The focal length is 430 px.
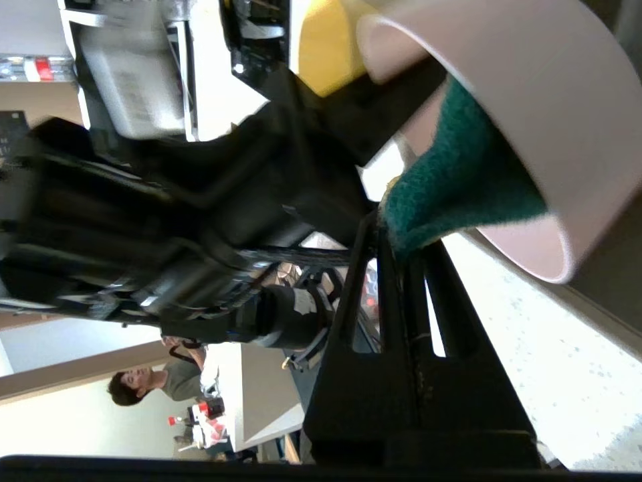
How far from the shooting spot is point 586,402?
237 millimetres

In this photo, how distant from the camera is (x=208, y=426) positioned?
1665mm

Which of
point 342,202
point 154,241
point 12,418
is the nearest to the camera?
point 342,202

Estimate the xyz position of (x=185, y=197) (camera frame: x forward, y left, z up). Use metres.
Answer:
(0.221, 0.067, 0.021)

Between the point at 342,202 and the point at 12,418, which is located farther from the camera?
the point at 12,418

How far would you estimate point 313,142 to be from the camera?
0.655 ft

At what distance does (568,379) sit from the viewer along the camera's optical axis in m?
0.247

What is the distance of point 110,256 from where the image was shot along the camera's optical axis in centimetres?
21.4

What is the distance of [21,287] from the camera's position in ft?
0.693

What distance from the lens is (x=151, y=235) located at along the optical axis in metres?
0.221

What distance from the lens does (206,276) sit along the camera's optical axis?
238mm

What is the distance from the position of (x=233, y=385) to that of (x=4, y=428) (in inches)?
100.94

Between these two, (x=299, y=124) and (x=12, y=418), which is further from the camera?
(x=12, y=418)

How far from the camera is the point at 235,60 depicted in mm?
833

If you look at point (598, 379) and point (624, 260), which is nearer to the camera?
point (598, 379)

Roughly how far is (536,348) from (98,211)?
0.261m

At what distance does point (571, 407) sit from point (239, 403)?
1.494 metres

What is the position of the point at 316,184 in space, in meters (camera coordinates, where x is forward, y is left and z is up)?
(0.185, 0.002, 0.024)

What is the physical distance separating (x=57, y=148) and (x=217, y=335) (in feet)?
1.080

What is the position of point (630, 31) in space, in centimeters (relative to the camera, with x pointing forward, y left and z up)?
(36.1, -27.5, 18.7)

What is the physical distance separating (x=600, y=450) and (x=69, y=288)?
0.299m

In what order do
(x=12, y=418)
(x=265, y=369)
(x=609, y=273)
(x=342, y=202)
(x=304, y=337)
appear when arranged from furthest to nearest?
1. (x=12, y=418)
2. (x=265, y=369)
3. (x=304, y=337)
4. (x=609, y=273)
5. (x=342, y=202)

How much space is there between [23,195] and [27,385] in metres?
3.818
